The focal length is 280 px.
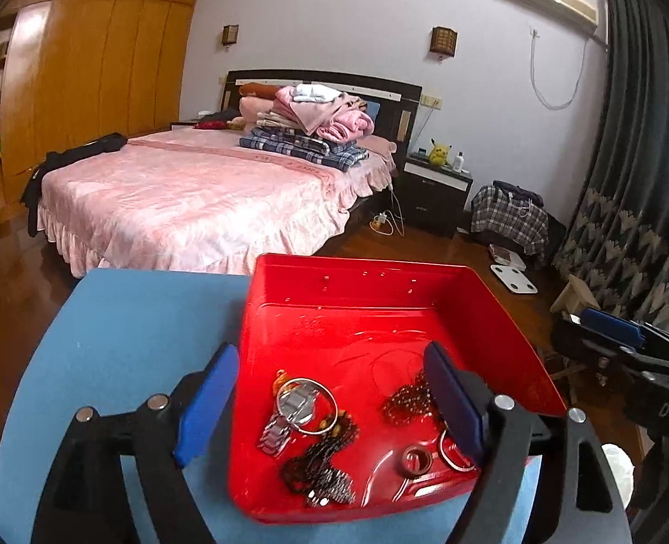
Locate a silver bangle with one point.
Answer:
(308, 405)

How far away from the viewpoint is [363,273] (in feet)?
0.985

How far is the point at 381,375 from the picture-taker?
25.4 cm

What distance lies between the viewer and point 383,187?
178.0cm

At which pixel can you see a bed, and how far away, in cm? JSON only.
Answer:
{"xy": [201, 202], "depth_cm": 64.2}

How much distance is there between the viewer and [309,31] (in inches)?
73.41

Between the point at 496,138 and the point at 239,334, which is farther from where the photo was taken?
the point at 496,138

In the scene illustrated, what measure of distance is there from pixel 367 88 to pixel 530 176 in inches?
59.42

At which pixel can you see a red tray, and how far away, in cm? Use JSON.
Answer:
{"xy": [362, 271], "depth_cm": 29.9}

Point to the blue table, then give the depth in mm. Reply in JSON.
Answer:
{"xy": [146, 322], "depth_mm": 253}

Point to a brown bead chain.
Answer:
[406,398]

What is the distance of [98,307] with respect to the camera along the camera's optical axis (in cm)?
24.7

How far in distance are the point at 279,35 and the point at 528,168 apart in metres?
2.522

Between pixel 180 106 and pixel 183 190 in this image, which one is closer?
pixel 183 190

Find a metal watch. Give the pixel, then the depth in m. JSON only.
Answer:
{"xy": [284, 416], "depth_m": 0.186}

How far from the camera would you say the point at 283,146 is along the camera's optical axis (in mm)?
1218

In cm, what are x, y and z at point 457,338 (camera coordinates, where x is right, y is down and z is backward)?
(14.6, 7.8, -30.6)

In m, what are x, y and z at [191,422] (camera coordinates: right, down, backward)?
(-0.042, 0.044, -0.066)

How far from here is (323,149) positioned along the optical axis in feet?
3.865

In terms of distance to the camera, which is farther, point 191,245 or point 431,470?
point 191,245

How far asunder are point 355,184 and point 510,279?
113.9cm

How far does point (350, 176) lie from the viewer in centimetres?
129.3

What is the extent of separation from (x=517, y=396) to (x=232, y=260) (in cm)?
63.5
